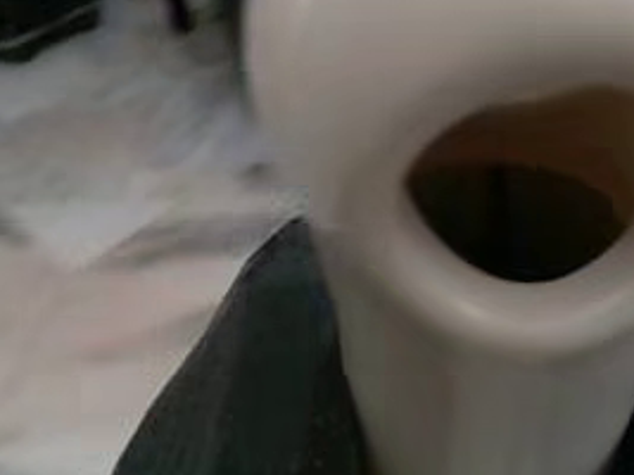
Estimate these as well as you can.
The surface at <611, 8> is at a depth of six centimetres.
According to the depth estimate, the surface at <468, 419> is six centimetres from the camera.
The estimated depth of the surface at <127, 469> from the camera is seven centimetres.
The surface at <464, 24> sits six centimetres from the camera.
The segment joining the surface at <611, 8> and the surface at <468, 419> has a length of three centimetres.
